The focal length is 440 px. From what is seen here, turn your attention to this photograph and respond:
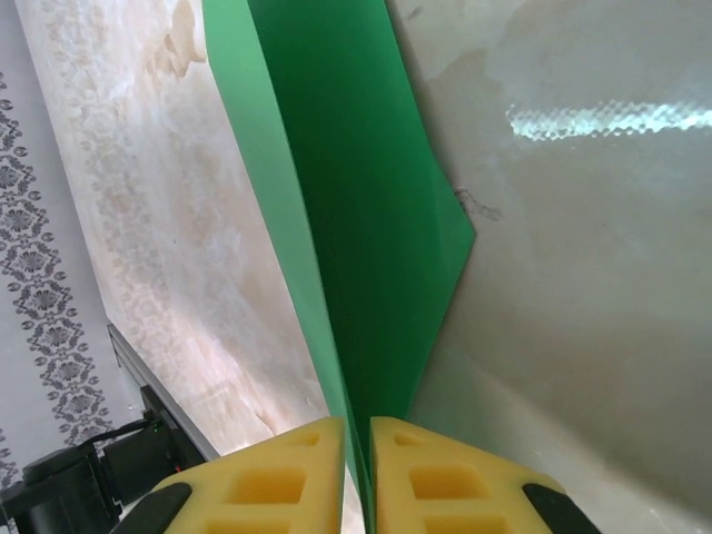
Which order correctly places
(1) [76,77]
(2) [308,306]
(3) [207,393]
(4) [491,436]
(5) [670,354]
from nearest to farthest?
(5) [670,354]
(4) [491,436]
(2) [308,306]
(3) [207,393]
(1) [76,77]

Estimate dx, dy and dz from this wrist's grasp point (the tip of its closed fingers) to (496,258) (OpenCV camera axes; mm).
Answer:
(30, -38, 1)

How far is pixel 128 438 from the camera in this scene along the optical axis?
0.42 meters

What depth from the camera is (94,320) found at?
65.6cm

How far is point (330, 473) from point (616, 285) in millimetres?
58

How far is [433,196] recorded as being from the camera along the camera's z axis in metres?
0.10

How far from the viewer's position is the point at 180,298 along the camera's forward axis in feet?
0.99

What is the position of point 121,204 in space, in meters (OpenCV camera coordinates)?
(-0.195, -0.056, 0.362)

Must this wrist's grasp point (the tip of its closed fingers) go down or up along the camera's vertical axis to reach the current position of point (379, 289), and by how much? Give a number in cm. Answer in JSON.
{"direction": "up", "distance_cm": 3.0}

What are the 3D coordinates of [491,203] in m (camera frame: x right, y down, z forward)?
(0.028, -0.014, 0.092)

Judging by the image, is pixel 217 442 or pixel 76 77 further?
pixel 76 77

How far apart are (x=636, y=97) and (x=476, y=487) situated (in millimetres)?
65

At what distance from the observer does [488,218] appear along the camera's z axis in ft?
0.31

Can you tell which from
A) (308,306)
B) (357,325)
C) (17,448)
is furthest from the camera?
(17,448)

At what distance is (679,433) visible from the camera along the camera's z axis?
0.07 meters

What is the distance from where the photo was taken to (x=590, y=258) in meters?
0.08

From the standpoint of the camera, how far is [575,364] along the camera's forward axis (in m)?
0.09

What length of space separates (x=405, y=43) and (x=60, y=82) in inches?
18.62

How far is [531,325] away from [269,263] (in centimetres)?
11.7

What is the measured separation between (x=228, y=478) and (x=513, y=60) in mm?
86

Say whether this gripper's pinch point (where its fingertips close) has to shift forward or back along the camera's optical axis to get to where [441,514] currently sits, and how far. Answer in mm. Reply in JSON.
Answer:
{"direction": "back", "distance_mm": 36}

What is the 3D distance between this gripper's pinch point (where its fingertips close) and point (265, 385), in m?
0.14

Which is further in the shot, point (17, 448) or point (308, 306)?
point (17, 448)

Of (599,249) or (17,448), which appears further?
(17,448)

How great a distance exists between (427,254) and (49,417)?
76.3cm

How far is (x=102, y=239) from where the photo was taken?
48.2 centimetres

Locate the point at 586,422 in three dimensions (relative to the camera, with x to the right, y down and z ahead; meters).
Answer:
(0.047, 0.030, 0.088)
